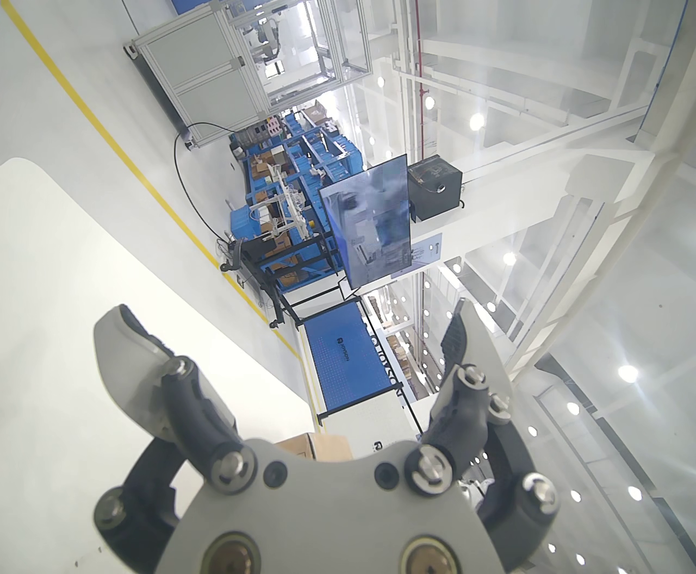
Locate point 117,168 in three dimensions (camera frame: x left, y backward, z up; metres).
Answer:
(1.236, -1.421, 0.707)

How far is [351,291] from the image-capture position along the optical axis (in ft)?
12.279

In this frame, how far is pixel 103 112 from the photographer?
4.769ft

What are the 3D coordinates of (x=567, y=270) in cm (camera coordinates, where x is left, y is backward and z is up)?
(-370.1, -393.9, 33.3)

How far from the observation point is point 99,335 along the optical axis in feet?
0.249

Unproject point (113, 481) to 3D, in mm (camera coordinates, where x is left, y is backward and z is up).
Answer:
(198, -216, -172)

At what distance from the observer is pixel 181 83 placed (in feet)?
7.464

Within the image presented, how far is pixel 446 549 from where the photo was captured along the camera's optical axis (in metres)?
0.047

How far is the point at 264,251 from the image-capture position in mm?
2671

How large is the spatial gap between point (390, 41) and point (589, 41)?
2.872 m

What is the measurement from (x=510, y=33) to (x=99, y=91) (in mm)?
4708

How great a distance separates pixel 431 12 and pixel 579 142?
9.805 feet

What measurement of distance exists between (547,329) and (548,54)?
422.4 cm

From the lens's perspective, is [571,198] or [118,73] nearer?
[118,73]

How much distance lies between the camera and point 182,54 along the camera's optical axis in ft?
6.998

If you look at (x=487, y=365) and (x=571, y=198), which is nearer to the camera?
(x=487, y=365)

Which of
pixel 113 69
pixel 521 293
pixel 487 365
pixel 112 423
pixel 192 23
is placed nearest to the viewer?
pixel 487 365

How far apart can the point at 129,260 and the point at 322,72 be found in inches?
149.11

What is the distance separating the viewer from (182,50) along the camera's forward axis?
2117 millimetres

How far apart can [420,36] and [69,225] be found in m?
5.774

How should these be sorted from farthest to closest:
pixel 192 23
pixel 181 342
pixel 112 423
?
pixel 192 23 → pixel 181 342 → pixel 112 423

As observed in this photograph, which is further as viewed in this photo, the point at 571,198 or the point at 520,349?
the point at 520,349

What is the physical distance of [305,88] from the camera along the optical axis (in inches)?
109.81
